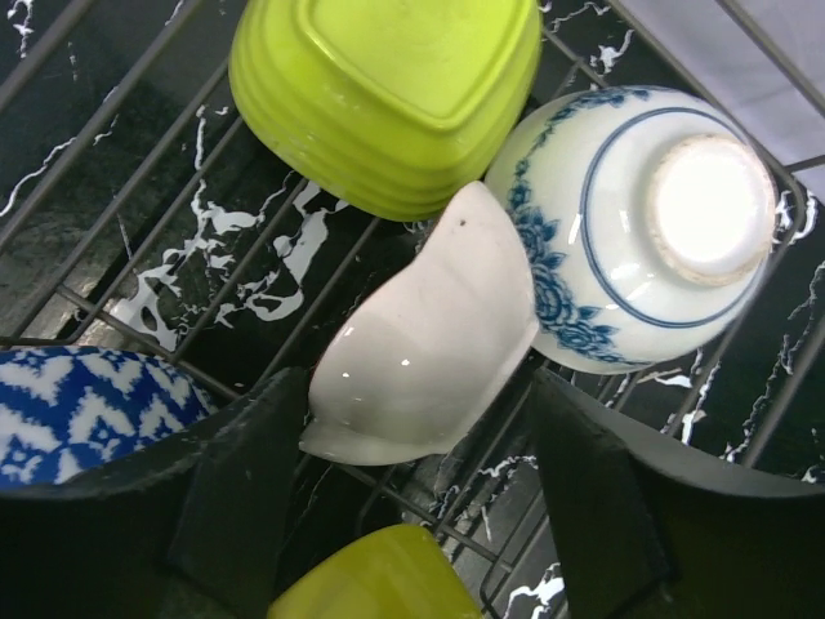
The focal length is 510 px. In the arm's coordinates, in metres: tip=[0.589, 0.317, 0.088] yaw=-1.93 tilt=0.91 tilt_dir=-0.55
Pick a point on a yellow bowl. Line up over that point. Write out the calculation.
Yellow bowl: pixel (391, 99)
Going straight down, the gripper lands at: (411, 380)
Gap right in the picture ≈ -0.006 m
Gap up in the picture ≈ 0.081 m
Picture right, in the arm's axes = (cos(yaw), sin(yaw)) = (cos(-1.93), sin(-1.93)) = (-0.352, -0.936)
Picture up, in the arm's axes = (-sin(yaw), cos(yaw)) = (0.936, -0.352)
Move = gap right · picture right + gap up · picture up = -0.006 · (-0.352, -0.936) + 0.081 · (0.936, -0.352) = (0.078, -0.023) m
New position = tip + move = (0.589, 0.317) + (0.078, -0.023) = (0.667, 0.294) m
Length of the move = √(0.078² + (-0.023)²) = 0.081 m
Lined up before moving (within 0.02 m)? 0.081 ≥ 0.02, so no
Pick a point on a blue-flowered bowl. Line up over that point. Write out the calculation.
Blue-flowered bowl: pixel (81, 406)
Going straight down, the gripper lands at: (411, 380)
Gap right in the picture ≈ -0.083 m
Gap up in the picture ≈ -0.003 m
Picture right, in the arm's axes = (cos(yaw), sin(yaw)) = (cos(-1.93), sin(-1.93)) = (-0.352, -0.936)
Picture up, in the arm's axes = (-sin(yaw), cos(yaw)) = (0.936, -0.352)
Move = gap right · picture right + gap up · picture up = -0.083 · (-0.352, -0.936) + (-0.003) · (0.936, -0.352) = (0.026, 0.079) m
New position = tip + move = (0.589, 0.317) + (0.026, 0.079) = (0.615, 0.396) m
Length of the move = √(0.026² + 0.079²) = 0.083 m
Lined up before moving (within 0.02 m)? 0.083 ≥ 0.02, so no
